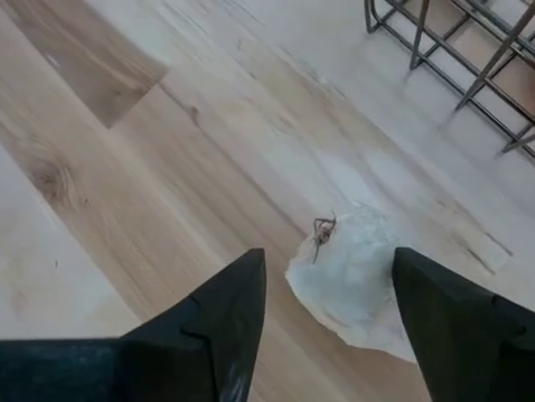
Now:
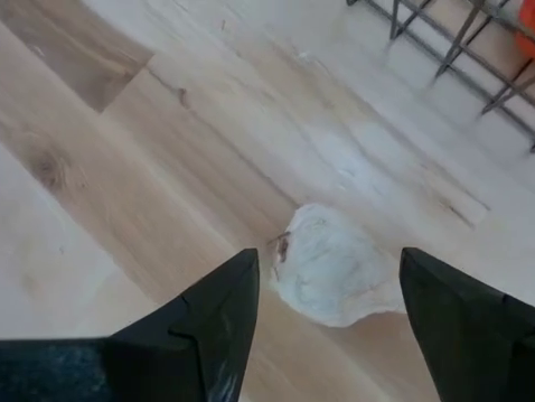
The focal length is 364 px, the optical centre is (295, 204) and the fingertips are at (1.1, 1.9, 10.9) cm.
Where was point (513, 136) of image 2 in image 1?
[534, 177]
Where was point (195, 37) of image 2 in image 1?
[211, 56]
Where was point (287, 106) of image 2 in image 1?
[301, 133]
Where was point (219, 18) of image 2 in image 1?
[235, 37]
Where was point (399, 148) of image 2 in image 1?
[415, 183]
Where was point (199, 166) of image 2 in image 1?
[206, 188]
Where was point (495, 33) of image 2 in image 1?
[519, 69]
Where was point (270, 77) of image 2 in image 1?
[285, 102]
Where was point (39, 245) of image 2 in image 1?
[34, 259]
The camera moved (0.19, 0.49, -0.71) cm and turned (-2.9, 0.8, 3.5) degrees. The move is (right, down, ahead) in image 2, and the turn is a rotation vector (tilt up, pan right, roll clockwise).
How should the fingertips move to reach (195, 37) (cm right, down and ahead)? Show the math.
Same point in image 1: (211, 56)
Lens distortion: small
With the camera's turn undone = (211, 56) rotated by (2.9, -0.8, -3.5) degrees = (194, 39)
Parallax in y = 39 - 37 = 2 px, too small to triangulate
Depth by eye ≈ 17.3 cm
Right of the camera = (x - centre x) * depth / focal length = (195 - 295) * 17.3 / 364 = -4.8 cm
Down from the camera = (y - centre y) * depth / focal length = (37 - 204) * 17.3 / 364 = -7.9 cm
From the fingertips = (right, down, depth) - fingertips = (-4.8, -7.9, 17.3) - (1.1, 1.9, 10.9) = (-5.9, -9.8, 6.4) cm
Between the fingers? no
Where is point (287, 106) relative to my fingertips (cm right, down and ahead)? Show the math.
Same point in image 1: (301, 133)
Lens distortion: small
With the camera's turn undone = (301, 133) rotated by (2.9, -0.8, -3.5) degrees = (291, 114)
Parallax in y = 114 - 106 = 8 px, too small to triangulate
Depth by eye ≈ 16.6 cm
Right of the camera = (x - centre x) * depth / focal length = (287 - 295) * 16.6 / 364 = -0.4 cm
Down from the camera = (y - centre y) * depth / focal length = (106 - 204) * 16.6 / 364 = -4.5 cm
From the fingertips = (right, down, depth) - fingertips = (-0.4, -4.5, 16.6) - (1.1, 1.9, 10.9) = (-1.5, -6.4, 5.7) cm
Between the fingers? no
